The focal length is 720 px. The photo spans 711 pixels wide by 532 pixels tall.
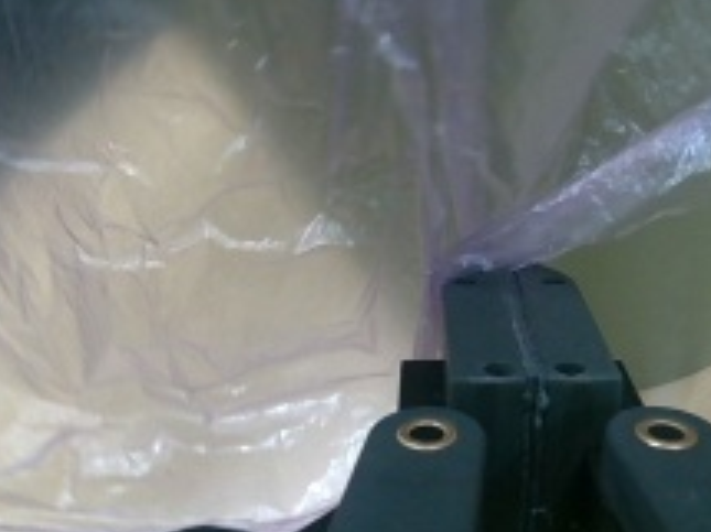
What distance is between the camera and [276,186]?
0.262 meters

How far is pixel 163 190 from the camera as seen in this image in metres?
0.277

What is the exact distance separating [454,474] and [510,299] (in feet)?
0.179

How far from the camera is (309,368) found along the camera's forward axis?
244 mm

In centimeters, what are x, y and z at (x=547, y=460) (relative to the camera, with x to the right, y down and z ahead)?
(2.4, 2.4, 8.5)

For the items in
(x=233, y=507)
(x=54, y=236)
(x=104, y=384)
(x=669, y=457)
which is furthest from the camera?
(x=54, y=236)

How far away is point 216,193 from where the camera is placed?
270 mm

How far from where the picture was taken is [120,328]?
26.6 centimetres

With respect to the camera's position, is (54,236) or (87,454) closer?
(87,454)

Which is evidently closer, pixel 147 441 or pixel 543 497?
pixel 543 497

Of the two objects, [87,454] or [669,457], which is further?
[87,454]

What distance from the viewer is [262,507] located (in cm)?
23.3

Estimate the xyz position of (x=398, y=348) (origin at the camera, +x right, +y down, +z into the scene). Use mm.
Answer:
(15, 28, 238)

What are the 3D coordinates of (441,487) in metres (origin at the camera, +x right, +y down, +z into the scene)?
(0.008, 0.022, 0.068)

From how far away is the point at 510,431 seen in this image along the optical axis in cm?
8.5

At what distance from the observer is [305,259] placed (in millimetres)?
256

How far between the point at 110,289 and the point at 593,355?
0.713 ft

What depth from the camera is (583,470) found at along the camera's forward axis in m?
0.085

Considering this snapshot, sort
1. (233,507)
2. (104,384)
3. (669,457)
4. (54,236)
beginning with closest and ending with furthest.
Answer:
(669,457), (233,507), (104,384), (54,236)

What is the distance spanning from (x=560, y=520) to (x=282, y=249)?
18.3 cm

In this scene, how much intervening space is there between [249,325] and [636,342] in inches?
5.13

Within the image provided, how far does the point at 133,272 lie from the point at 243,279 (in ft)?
0.137

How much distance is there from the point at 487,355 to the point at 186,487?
0.180 metres
